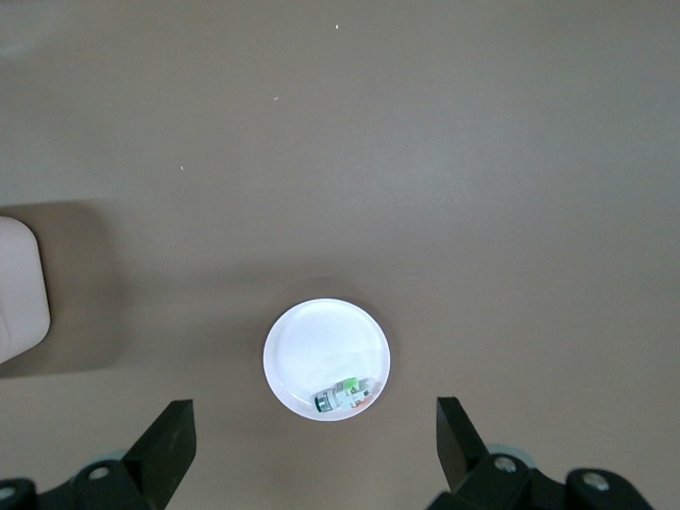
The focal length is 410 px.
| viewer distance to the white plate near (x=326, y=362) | 60.4 centimetres |
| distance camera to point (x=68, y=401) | 62.7 centimetres |
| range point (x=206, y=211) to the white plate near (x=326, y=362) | 28.0 centimetres |
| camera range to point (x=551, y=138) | 56.7 centimetres |
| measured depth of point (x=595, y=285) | 58.8 centimetres |
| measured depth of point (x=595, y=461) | 61.7 centimetres |
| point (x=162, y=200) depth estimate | 59.0 centimetres |
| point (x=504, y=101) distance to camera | 56.3 centimetres |
